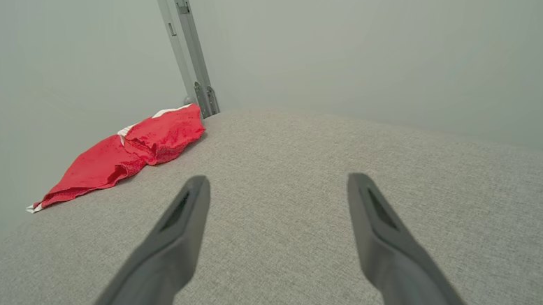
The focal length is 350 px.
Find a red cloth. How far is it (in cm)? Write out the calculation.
Position in the image: (173, 125)
Opposite edges: (46, 194), (200, 119)
Span in the image = √((200 - 46)² + (194 - 119)²) = 171 px
Real span ≈ 23.0 cm
Depth = focal length · real span / span in the image = 350 · 23.0 / 171 = 47.1 cm
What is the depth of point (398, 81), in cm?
72.0
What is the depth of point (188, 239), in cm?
8.6
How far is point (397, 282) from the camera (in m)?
0.07
